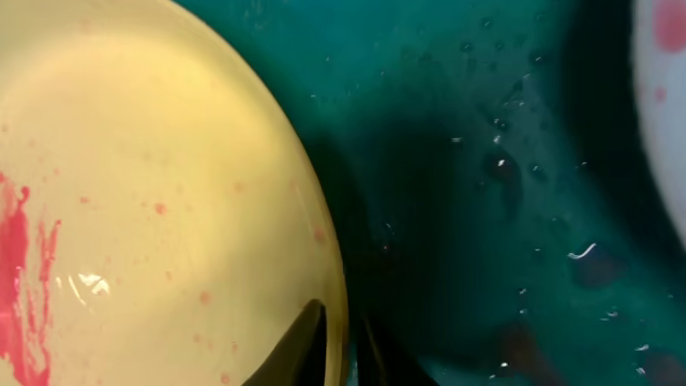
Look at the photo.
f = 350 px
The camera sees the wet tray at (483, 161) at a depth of 8.7 cm.
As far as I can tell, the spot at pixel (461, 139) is 8.8 cm from the camera.
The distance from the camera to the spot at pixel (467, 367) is 9.3 cm.
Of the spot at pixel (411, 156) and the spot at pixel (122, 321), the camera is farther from the spot at pixel (122, 321).
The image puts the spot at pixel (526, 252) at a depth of 8.7 cm.
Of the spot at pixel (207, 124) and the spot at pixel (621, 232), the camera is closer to the spot at pixel (621, 232).
